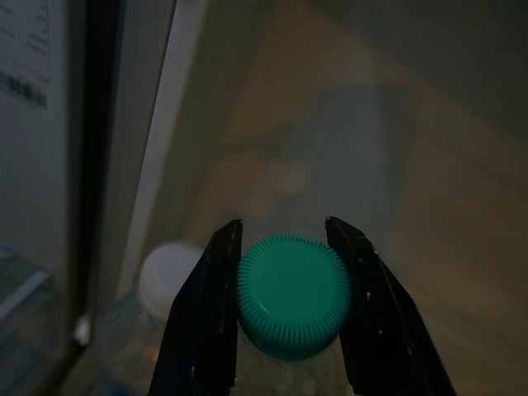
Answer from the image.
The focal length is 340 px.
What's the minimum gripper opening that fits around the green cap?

2.6 cm

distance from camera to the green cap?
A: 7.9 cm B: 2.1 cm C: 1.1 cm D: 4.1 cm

A: 7.9 cm

